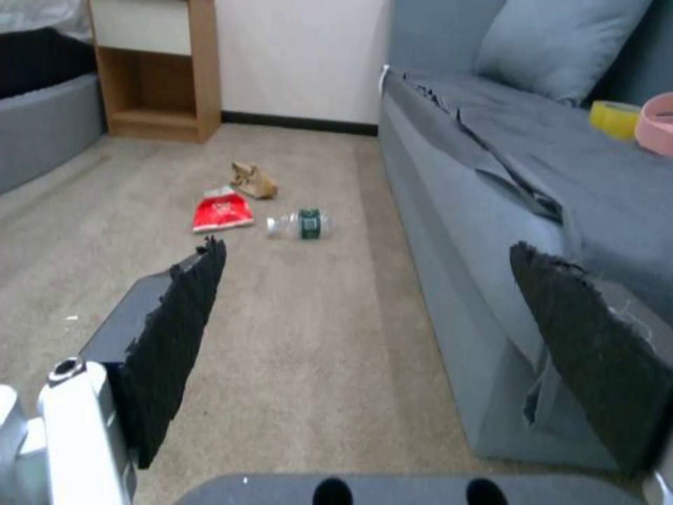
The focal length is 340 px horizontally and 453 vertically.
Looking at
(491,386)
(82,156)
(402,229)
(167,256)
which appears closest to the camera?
(491,386)

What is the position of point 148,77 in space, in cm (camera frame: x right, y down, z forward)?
(-93.2, -65.4, 166.7)

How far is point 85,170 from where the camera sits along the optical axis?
3.900 feet

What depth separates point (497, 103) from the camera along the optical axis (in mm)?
794

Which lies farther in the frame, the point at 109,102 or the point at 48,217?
the point at 109,102

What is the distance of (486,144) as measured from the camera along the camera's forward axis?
561 mm

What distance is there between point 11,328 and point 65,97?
0.862 m

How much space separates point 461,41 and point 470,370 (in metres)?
1.277

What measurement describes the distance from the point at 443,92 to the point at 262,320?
0.589m

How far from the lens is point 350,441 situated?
20.49 inches

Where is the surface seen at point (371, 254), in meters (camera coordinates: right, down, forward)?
(0.094, 0.001, 0.928)

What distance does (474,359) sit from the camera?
0.517 m

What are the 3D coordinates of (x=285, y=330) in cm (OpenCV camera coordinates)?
(-10.4, 11.4, 68.6)

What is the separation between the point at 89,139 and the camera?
1.347 metres

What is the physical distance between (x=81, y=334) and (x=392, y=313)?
24.05 inches

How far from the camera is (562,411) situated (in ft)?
1.282

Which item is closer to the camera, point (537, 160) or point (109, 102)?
point (537, 160)

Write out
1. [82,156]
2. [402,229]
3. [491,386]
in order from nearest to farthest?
[491,386] < [402,229] < [82,156]

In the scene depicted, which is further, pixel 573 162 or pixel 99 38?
pixel 99 38

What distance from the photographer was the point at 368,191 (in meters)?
1.261

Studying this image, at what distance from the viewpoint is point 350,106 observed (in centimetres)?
176.6

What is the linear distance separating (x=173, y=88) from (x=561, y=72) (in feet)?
5.392
